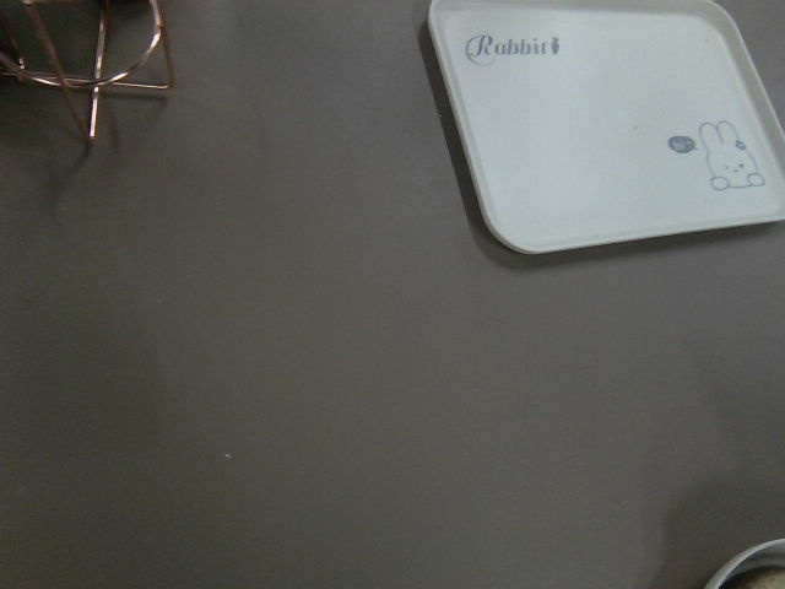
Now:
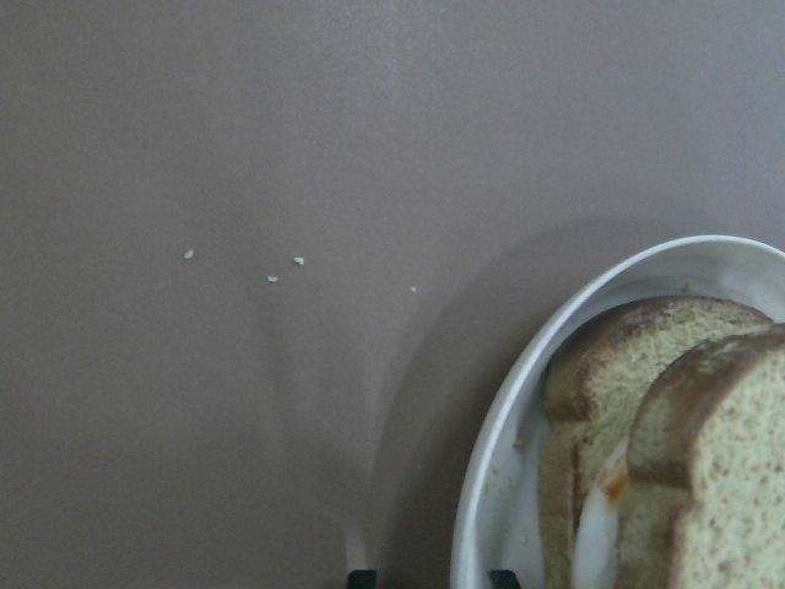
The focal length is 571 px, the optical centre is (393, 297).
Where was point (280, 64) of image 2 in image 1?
[538, 513]
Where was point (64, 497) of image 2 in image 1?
out of view
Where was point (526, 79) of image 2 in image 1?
[642, 473]
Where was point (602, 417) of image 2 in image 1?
out of view
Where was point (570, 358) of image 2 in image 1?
out of view
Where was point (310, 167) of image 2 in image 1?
[560, 558]
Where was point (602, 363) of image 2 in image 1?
out of view
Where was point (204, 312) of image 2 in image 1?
out of view
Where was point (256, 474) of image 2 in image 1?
out of view
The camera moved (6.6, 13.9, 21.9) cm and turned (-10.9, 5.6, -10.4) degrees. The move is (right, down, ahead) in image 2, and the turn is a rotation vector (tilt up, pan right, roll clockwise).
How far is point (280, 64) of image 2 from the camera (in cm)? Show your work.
In image 1: (538, 513)
Lens distortion: small
Corrected for the turn = (538, 513) rotated by (10.9, -5.6, 10.4) degrees = (445, 410)
Disparity in y = 410 - 64 = 346 px
Pixels from centre = 410 - 297 = 113 px
Depth = (focal length * move down - pixels from centre * move ahead) / disparity = (571 * 13.9 - 113 * 21.9) / 346 = (7936.9 - 2474.7) / 346 = 5462.2 / 346 = 15.8 cm
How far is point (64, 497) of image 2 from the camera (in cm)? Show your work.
In image 1: out of view, so can't triangulate
Estimated depth: about 13.4 cm
